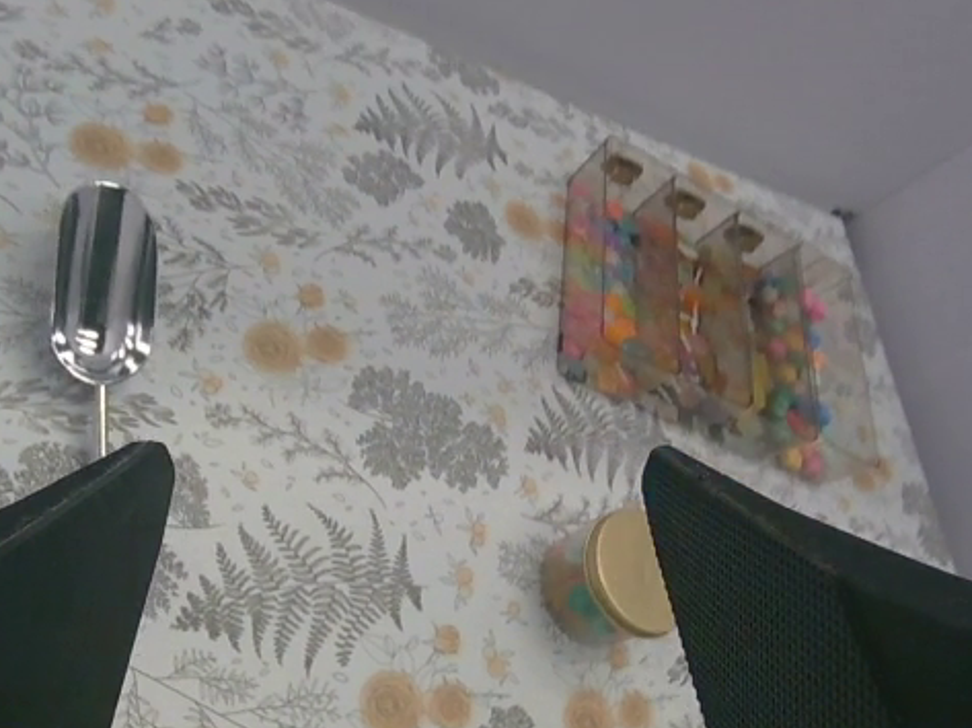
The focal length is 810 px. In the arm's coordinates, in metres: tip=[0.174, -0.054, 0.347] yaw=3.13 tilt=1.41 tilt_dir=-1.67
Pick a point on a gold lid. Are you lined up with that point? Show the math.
Gold lid: pixel (623, 576)
Spot straight below the gripper: (95, 683)
Offset right in the image ≈ 0.299 m
Offset up in the image ≈ 0.077 m
Image right, in the arm's axes = (cos(yaw), sin(yaw)) = (cos(3.13), sin(3.13)) = (-1.000, 0.012)
Image up, in the arm's axes = (-sin(yaw), cos(yaw)) = (-0.012, -1.000)
Move = offset right * image right + offset up * image up = 0.299 * (-1.000, 0.012) + 0.077 * (-0.012, -1.000) = (-0.300, -0.073) m
New position = tip + move = (0.174, -0.054) + (-0.300, -0.073) = (-0.126, -0.127) m
Distance to move = sqrt((-0.300)^2 + (-0.073)^2) = 0.309 m
Lined up (within 0.02 m)? 0.309 >= 0.02, so no
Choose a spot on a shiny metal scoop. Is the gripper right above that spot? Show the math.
Shiny metal scoop: pixel (103, 309)
Spot straight below the gripper: (95, 683)
Offset right in the image ≈ -0.038 m
Offset up in the image ≈ 0.188 m
Image right, in the arm's axes = (cos(yaw), sin(yaw)) = (cos(3.13), sin(3.13)) = (-1.000, 0.012)
Image up, in the arm's axes = (-sin(yaw), cos(yaw)) = (-0.012, -1.000)
Move = offset right * image right + offset up * image up = -0.038 * (-1.000, 0.012) + 0.188 * (-0.012, -1.000) = (0.036, -0.188) m
New position = tip + move = (0.174, -0.054) + (0.036, -0.188) = (0.210, -0.242) m
Distance to move = sqrt(0.036^2 + (-0.188)^2) = 0.191 m
Lined up (within 0.02 m)? 0.191 >= 0.02, so no
